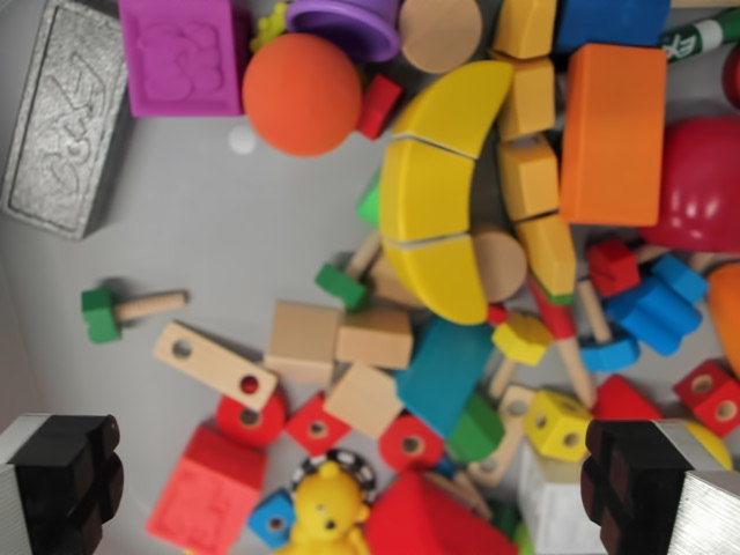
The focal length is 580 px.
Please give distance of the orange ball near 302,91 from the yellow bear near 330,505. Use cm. About 26.6 cm, straight-line.
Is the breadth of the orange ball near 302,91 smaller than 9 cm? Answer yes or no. yes
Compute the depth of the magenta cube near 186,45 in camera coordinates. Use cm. The magenta cube near 186,45 sits about 28.1 cm away.
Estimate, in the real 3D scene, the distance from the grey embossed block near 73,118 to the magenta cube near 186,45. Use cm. I'd say 8.2 cm.
